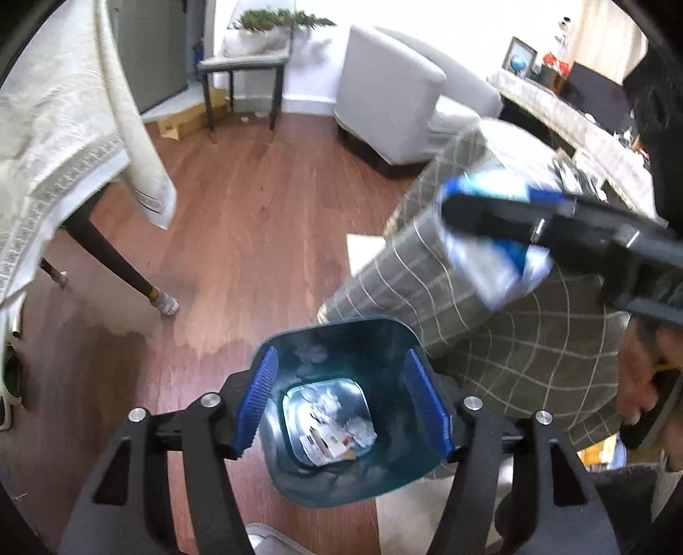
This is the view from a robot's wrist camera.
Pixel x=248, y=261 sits 71 centimetres from the camera.
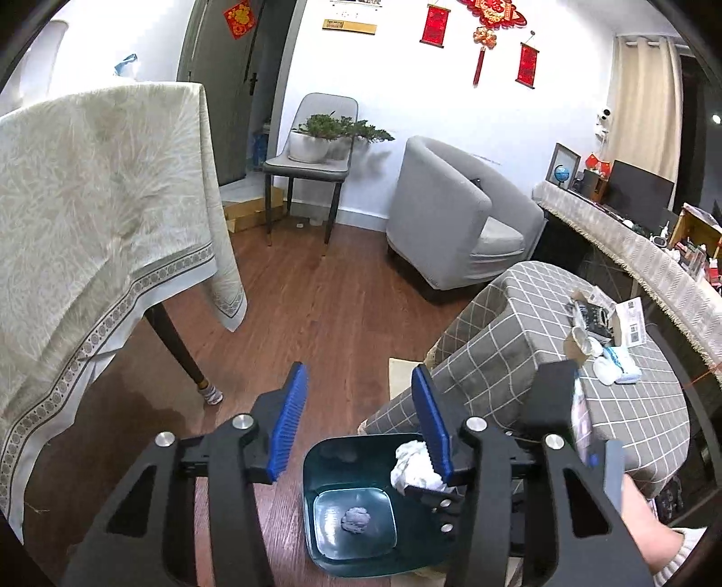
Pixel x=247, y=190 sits 208 centimetres from the camera.
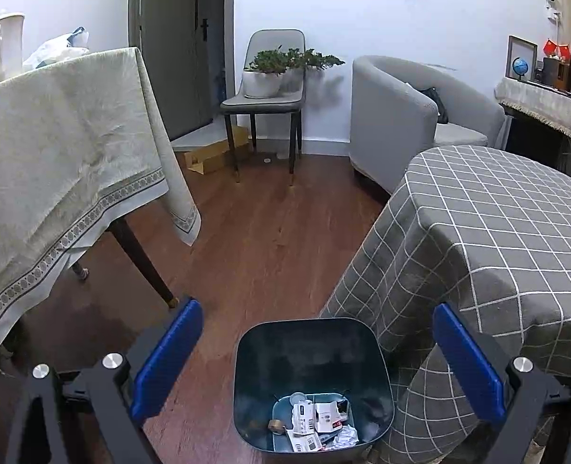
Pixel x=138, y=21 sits 157 centimetres from the camera.
